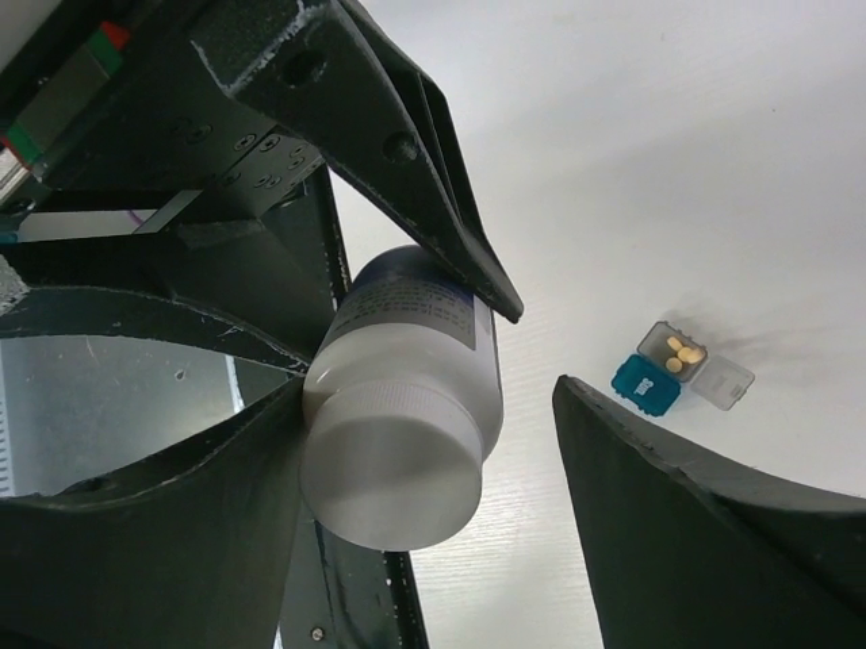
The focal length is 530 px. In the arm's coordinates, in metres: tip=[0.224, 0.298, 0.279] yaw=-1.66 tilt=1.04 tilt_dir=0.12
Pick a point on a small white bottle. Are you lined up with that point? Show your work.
Small white bottle: at (401, 388)
Spot straight below the gripper: (434, 387)
Error right in the picture: about 0.007 m, after correcting for the viewing angle (in raw pixels, the point is left of the landing spot)
Error up in the picture: about 0.000 m
Picture right, in the arm's axes = (cos(yaw), sin(yaw)) = (cos(-1.66), sin(-1.66)) = (-0.089, -0.996)
Picture up, in the arm's axes = (-sin(yaw), cos(yaw)) = (0.996, -0.089)
Move = error right * picture right + error up * picture up = 0.007 * (-0.089, -0.996) + 0.000 * (0.996, -0.089) = (-0.001, -0.007) m
Goal = tip + move = (0.224, 0.298) + (-0.001, -0.007) = (0.223, 0.291) m
Distance to move = sqrt((-0.001)^2 + (-0.007)^2) = 0.007 m
Lined up (within 0.02 m)? 0.007 < 0.02, so yes
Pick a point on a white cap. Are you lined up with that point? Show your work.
White cap: at (393, 453)
Spot straight below the gripper: (434, 387)
Error right in the picture: about 0.005 m, after correcting for the viewing angle (in raw pixels, the point is left of the landing spot)
Error up in the picture: about -0.014 m
Picture right, in the arm's axes = (cos(yaw), sin(yaw)) = (cos(-1.66), sin(-1.66)) = (-0.089, -0.996)
Picture up, in the arm's axes = (-sin(yaw), cos(yaw)) = (0.996, -0.089)
Move = error right * picture right + error up * picture up = 0.005 * (-0.089, -0.996) + (-0.014) * (0.996, -0.089) = (-0.014, -0.004) m
Goal = tip + move = (0.224, 0.298) + (-0.014, -0.004) = (0.210, 0.294) m
Distance to move = sqrt((-0.014)^2 + (-0.004)^2) = 0.015 m
Lined up (within 0.02 m)? 0.015 < 0.02, so yes
